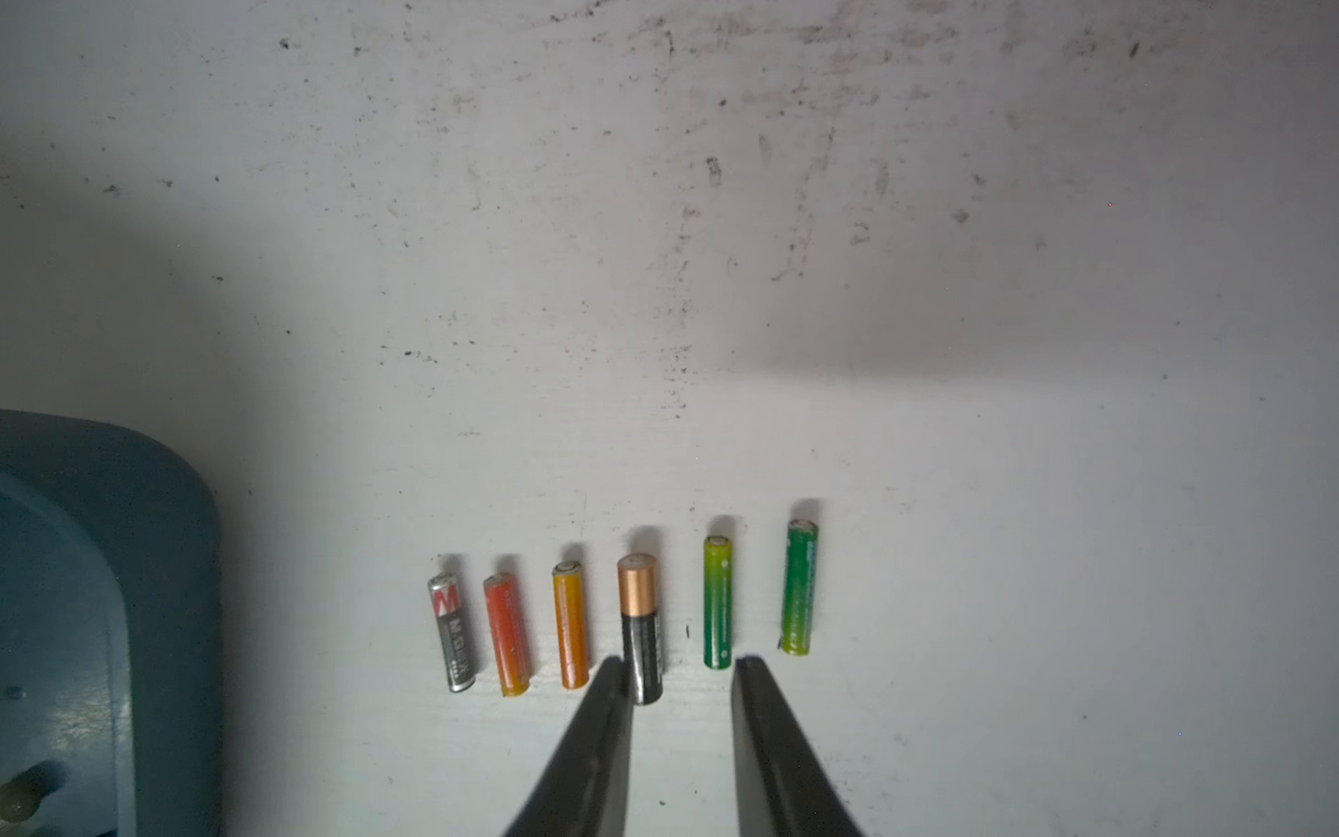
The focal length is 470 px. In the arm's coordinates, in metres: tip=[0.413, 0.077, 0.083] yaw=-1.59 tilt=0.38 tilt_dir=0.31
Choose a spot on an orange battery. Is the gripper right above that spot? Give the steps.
Orange battery: at (499, 585)
Spot straight below the gripper: (697, 549)
Offset right in the picture ≈ -0.073 m
Offset up in the picture ≈ -0.015 m
Picture right, in the arm's axes = (cos(yaw), sin(yaw)) = (cos(-1.59), sin(-1.59)) = (-0.019, -1.000)
Picture up, in the arm's axes = (-sin(yaw), cos(yaw)) = (1.000, -0.019)
Move = offset right × picture right + offset up × picture up = -0.073 × (-0.019, -1.000) + (-0.015) × (1.000, -0.019) = (-0.014, 0.073) m
Target = tip + move = (0.413, 0.077) + (-0.014, 0.073) = (0.399, 0.150) m
Distance to move = √((-0.014)² + 0.073²) = 0.074 m
Lined up (within 0.02 m)? 0.074 ≥ 0.02, so no
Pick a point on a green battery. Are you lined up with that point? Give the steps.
Green battery: at (802, 533)
Spot straight below the gripper: (697, 549)
Offset right in the picture ≈ 0.036 m
Offset up in the picture ≈ 0.009 m
Picture right, in the arm's axes = (cos(yaw), sin(yaw)) = (cos(-1.59), sin(-1.59)) = (-0.019, -1.000)
Picture up, in the arm's axes = (-sin(yaw), cos(yaw)) = (1.000, -0.019)
Move = offset right × picture right + offset up × picture up = 0.036 × (-0.019, -1.000) + 0.009 × (1.000, -0.019) = (0.008, -0.036) m
Target = tip + move = (0.413, 0.077) + (0.008, -0.036) = (0.421, 0.041) m
Distance to move = √(0.008² + (-0.036)²) = 0.037 m
Lined up (within 0.02 m)? 0.037 ≥ 0.02, so no
